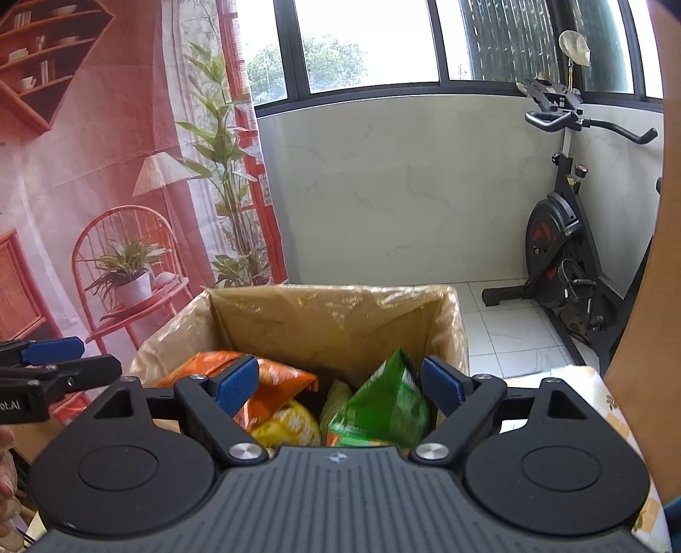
Where along the depth axis is the patterned tablecloth at <596, 391>, counting from the camera?
That's 0.36 m.
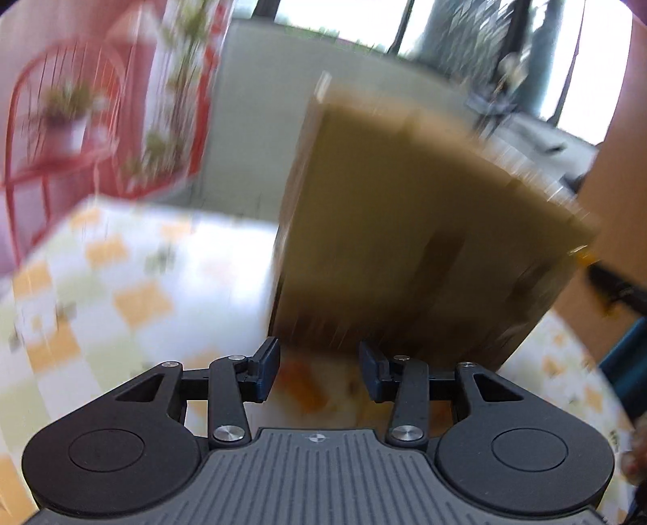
Where along the depth axis is pixel <442, 105>, counting from the camera?
That's 1.27 m.
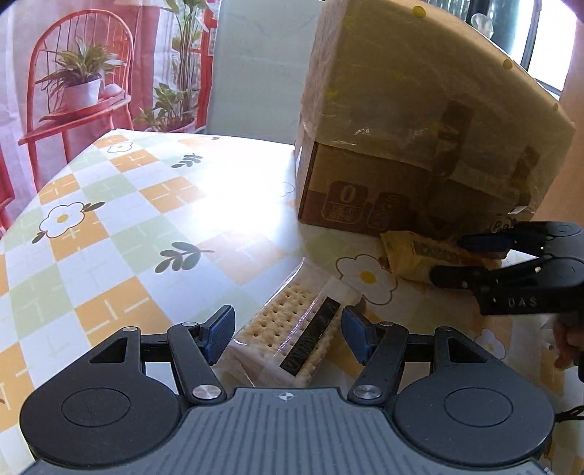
Where along the depth axis is the cracker pack at <292, 333>, counting from the camera?
That's 0.12 m.
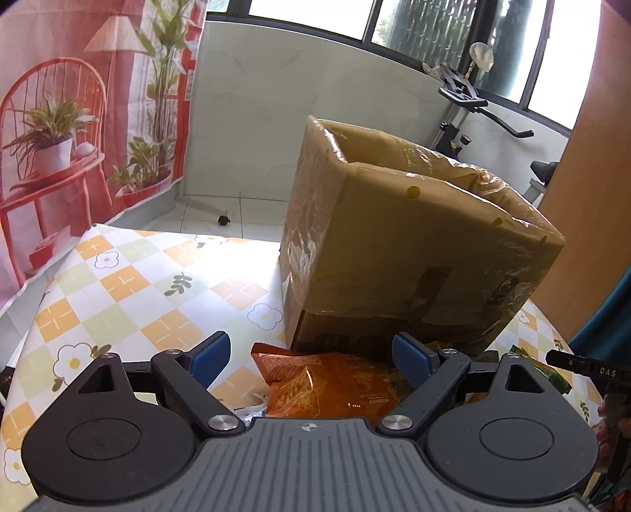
Where along the depth axis is the brown cardboard box at <418, 244>, counting from the camera?
That's 0.20 m.
